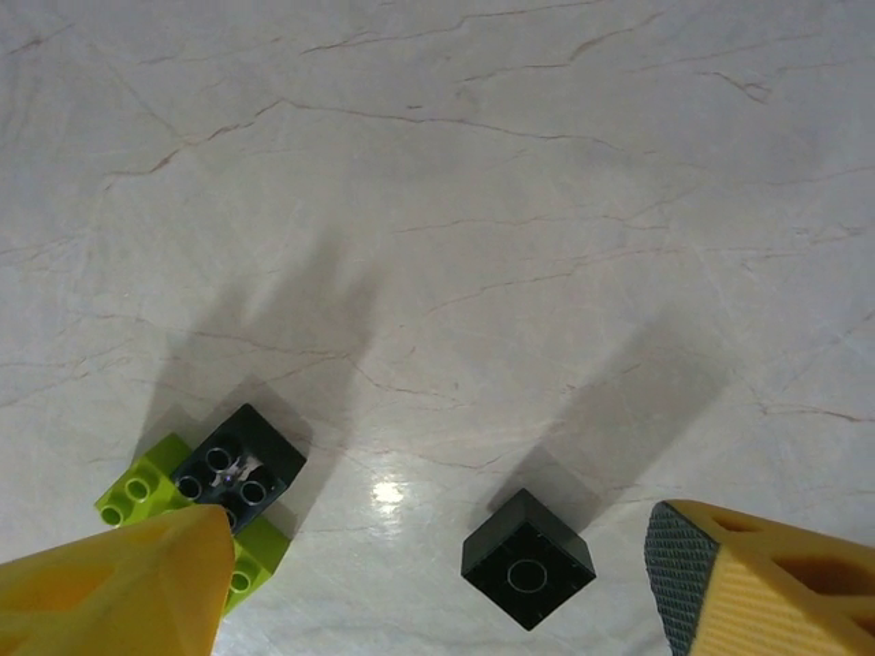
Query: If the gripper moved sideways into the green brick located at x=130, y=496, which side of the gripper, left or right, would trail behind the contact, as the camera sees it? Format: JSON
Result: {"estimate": "right"}
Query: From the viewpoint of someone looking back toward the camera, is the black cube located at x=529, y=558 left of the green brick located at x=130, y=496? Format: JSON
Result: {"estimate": "yes"}
